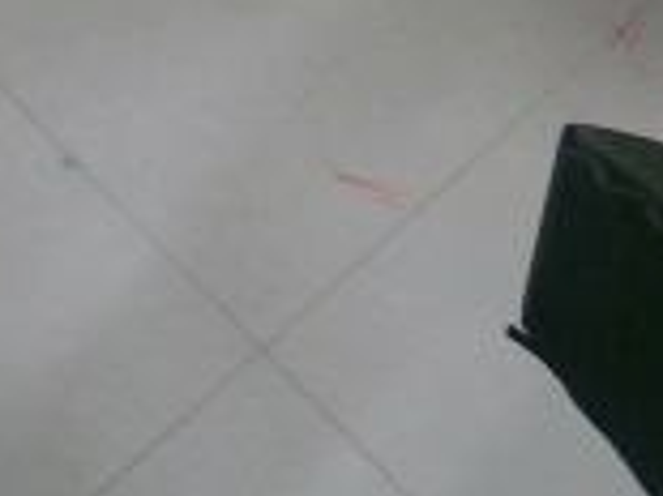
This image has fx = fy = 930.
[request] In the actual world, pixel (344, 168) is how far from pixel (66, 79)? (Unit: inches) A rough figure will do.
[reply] Around 2 in.
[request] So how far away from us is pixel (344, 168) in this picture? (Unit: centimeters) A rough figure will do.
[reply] Around 19 cm.
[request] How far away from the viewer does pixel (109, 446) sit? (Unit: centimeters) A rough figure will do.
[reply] Around 14 cm.
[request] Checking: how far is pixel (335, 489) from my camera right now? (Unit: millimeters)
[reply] Around 154 mm.
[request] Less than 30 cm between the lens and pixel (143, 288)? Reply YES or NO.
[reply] YES.
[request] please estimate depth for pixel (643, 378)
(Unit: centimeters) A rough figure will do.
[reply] Around 9 cm.
